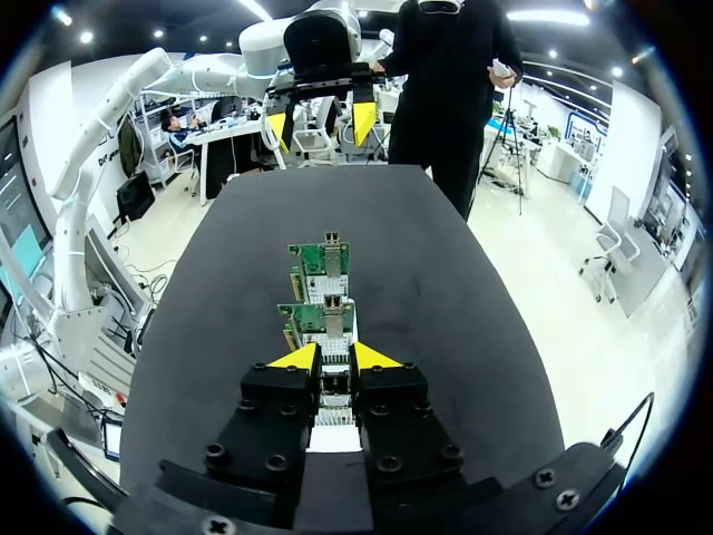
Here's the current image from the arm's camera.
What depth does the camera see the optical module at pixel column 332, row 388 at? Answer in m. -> Somewhere near 0.095 meters.
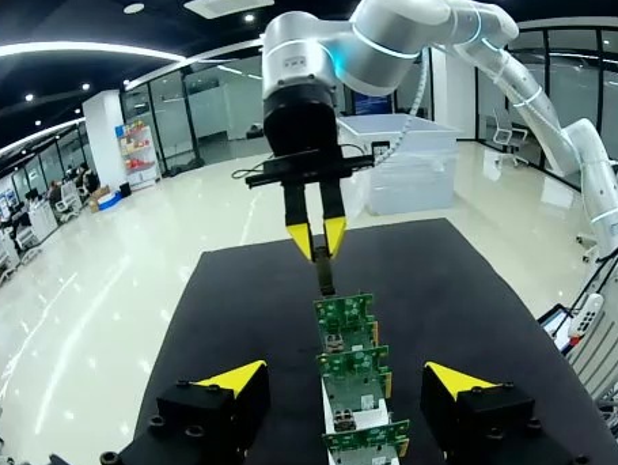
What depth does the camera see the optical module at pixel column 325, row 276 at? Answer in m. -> Somewhere near 0.280 meters.
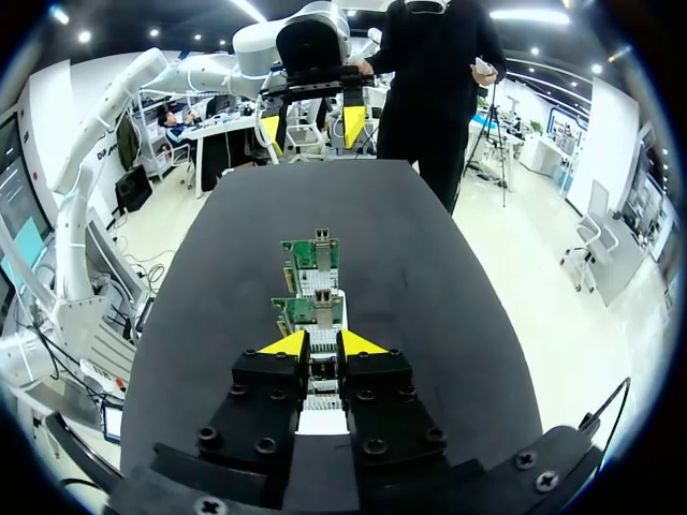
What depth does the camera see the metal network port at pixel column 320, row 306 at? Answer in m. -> Somewhere near 0.179 meters.
